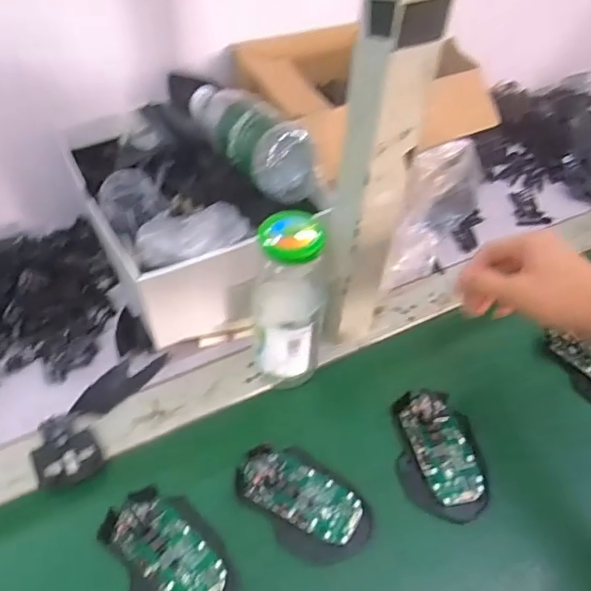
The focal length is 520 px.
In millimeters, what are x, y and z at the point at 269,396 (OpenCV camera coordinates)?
(-30, 115, 570)

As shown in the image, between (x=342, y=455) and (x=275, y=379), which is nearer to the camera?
(x=275, y=379)

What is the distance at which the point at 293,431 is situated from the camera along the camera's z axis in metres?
0.56

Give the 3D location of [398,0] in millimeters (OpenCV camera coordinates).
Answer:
(54, -153, 294)

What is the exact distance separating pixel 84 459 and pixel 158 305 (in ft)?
0.48

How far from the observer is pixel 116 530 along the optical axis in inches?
14.63

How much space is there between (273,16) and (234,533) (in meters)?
0.55

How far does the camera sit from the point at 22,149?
551mm

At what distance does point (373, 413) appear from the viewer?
21.96 inches

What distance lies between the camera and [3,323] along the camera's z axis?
485 mm

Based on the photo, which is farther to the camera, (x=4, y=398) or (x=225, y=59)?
(x=225, y=59)

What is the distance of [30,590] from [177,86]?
1.584 ft

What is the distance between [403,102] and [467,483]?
295 mm

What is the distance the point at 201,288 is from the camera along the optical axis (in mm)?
436

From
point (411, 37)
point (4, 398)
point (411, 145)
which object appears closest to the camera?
point (411, 37)

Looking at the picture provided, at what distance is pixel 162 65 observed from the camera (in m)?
0.54

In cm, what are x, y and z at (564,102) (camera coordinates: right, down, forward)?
(40.4, -28.4, 83.4)

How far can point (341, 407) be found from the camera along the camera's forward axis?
564 millimetres

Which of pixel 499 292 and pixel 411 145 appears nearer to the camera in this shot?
pixel 411 145

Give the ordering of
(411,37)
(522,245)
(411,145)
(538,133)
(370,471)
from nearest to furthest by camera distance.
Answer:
(411,37) < (411,145) < (522,245) < (370,471) < (538,133)

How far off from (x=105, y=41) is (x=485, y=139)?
1.698 feet

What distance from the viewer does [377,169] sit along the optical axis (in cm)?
37.4

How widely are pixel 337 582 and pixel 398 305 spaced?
0.28 meters
